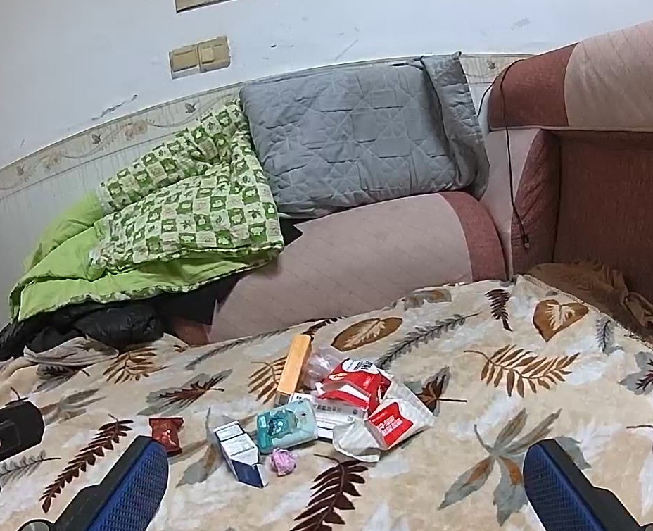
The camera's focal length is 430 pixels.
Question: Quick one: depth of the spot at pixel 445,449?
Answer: Roughly 43.3 cm.

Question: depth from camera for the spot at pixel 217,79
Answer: 112.5 cm, roughly.

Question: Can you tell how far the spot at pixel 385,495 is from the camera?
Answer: The camera is 38.4 cm from the spot at pixel 385,495.

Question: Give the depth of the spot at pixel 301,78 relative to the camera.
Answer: Looks like 104.2 cm.

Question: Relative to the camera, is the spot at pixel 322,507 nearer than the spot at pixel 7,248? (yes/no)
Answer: Yes.

